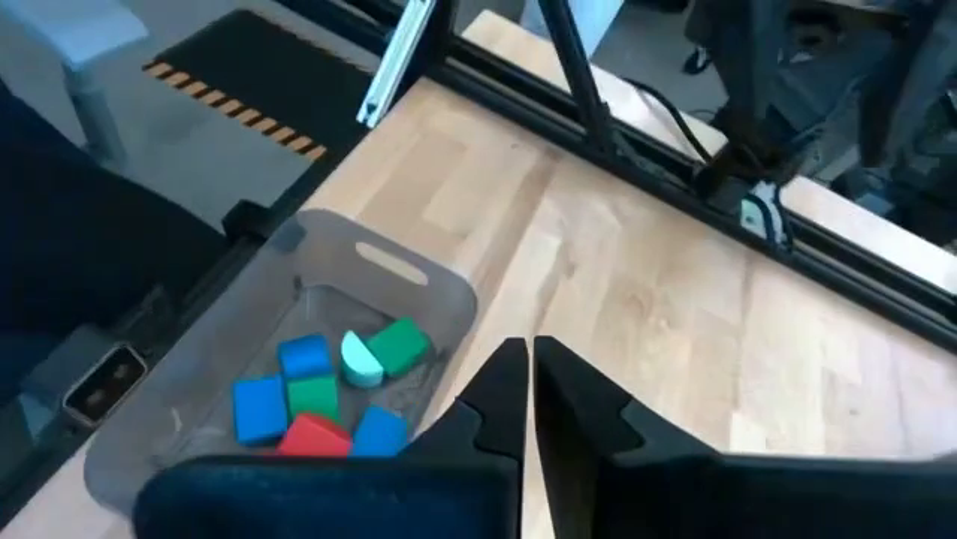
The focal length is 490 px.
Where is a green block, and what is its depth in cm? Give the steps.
Location: (397, 345)
Edge pixels: (379, 361), (420, 332)
Span in the image = sqrt((420 - 379)**2 + (361 - 332)**2) = 50 px
Real span ~ 3.7 cm
Distance from the camera = focal length * real span / span in the image = 490 * 3.7 / 50 = 36.3 cm
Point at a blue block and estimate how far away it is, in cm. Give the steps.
Location: (260, 416)
Edge pixels: (255, 381), (264, 440)
Span in the image = sqrt((264 - 255)**2 + (440 - 381)**2) = 60 px
Real span ~ 3.7 cm
Distance from the camera = focal length * real span / span in the image = 490 * 3.7 / 60 = 30.2 cm
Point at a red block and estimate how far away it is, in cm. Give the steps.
Location: (317, 439)
Edge pixels: (286, 434), (349, 434)
Span in the image = 349 - 286 = 63 px
Real span ~ 3.7 cm
Distance from the camera = focal length * real span / span in the image = 490 * 3.7 / 63 = 28.8 cm
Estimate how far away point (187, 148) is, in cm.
130.8
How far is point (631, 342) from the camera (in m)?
0.435
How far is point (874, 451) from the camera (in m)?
0.445
